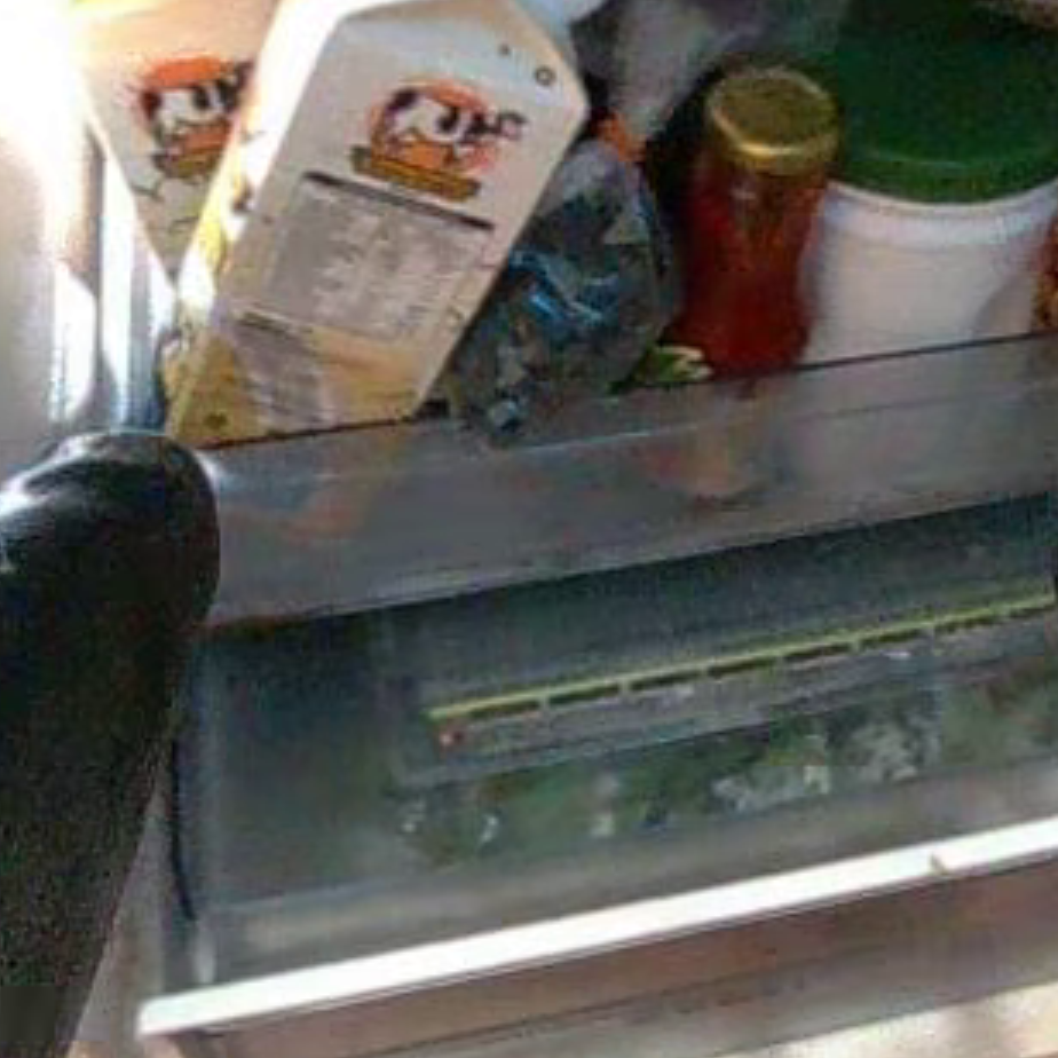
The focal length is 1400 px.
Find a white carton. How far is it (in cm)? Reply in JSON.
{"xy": [417, 101], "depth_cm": 33.0}
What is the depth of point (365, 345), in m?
0.392
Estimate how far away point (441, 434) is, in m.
0.412
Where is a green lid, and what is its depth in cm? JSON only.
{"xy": [966, 108], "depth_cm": 40.7}
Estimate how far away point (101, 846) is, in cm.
8.2
